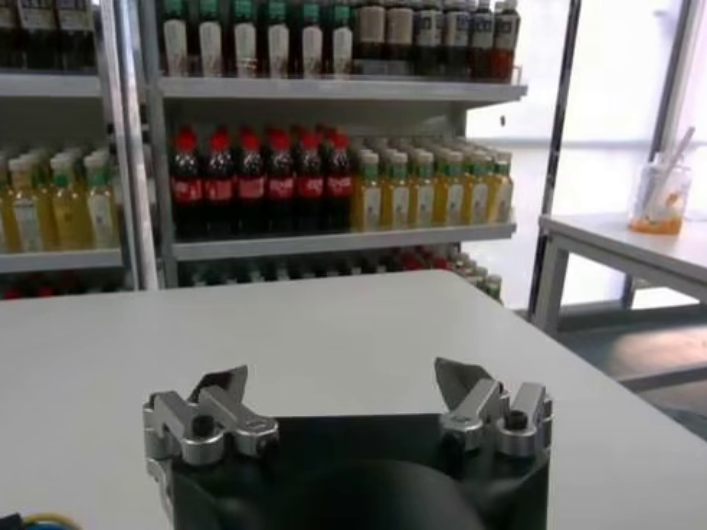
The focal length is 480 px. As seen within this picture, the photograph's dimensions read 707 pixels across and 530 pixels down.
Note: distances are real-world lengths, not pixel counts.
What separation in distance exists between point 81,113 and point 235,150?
19.65 inches

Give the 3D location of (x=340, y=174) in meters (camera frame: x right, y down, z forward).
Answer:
(-0.032, -0.214, 1.144)

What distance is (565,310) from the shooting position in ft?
7.57

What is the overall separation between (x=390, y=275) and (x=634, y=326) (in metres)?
2.13

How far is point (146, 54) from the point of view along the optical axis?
3.085 feet

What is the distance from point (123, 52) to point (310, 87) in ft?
1.30

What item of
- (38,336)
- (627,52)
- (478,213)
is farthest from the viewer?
(627,52)

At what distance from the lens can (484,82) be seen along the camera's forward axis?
1.19m

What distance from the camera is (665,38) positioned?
202.6cm

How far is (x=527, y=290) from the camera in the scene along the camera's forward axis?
2.11 meters

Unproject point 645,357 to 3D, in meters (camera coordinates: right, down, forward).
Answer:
(1.237, 0.394, 2.061)

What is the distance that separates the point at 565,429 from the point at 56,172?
3.427 feet

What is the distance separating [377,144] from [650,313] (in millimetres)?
1893

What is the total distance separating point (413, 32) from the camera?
3.776 feet

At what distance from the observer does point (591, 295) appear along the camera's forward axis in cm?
238.8

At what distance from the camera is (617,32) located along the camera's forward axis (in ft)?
6.42

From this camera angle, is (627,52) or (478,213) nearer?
(478,213)

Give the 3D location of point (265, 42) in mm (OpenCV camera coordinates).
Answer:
(-198, -499, 1066)

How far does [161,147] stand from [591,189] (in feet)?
6.12

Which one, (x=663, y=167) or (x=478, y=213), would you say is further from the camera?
(x=478, y=213)

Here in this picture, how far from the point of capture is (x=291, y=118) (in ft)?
4.61

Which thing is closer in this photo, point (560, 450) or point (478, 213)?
point (560, 450)

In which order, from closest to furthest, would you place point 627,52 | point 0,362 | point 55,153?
1. point 0,362
2. point 55,153
3. point 627,52
